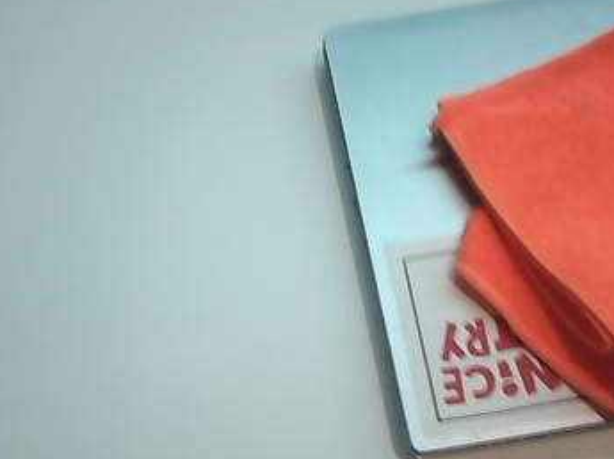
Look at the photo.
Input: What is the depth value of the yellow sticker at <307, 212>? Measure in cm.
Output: Not in the image.
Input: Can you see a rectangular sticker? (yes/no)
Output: Yes.
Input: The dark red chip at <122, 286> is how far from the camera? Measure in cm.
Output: Dark red chip not visible.
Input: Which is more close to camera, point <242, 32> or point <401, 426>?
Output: Point <401, 426>.
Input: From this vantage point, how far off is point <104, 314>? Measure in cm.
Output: Around 38.5 cm.
